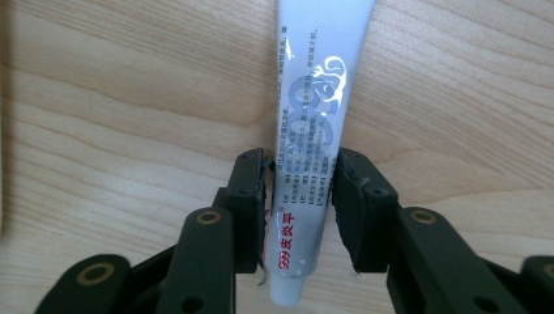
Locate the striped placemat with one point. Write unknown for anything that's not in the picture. unknown
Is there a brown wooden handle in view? nope
what depth is pixel <94, 217> at
Use cm. 11.9
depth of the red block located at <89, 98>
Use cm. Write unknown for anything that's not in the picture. unknown
Find a tube. Give the pixel, then the depth in cm. Write unknown for anything that's not in the picture. <312, 131>, 8.1 cm
